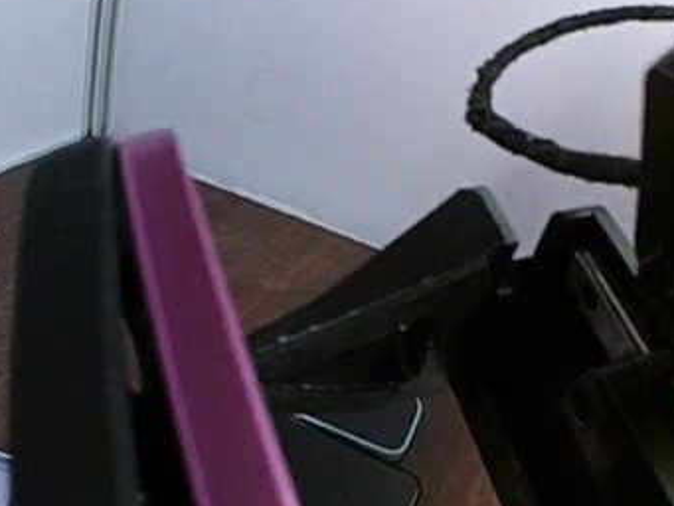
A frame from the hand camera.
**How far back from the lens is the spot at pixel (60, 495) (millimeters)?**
I'd estimate 46 millimeters.

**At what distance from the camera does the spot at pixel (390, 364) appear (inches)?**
Roughly 6.7 inches from the viewpoint.

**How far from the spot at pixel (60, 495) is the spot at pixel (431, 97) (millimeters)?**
Looks like 733 millimeters.

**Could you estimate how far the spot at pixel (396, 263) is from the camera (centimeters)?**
About 14.1 centimeters.

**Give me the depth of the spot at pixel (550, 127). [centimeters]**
It's 70.1 centimeters away.

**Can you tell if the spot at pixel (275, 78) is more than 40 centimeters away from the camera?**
yep

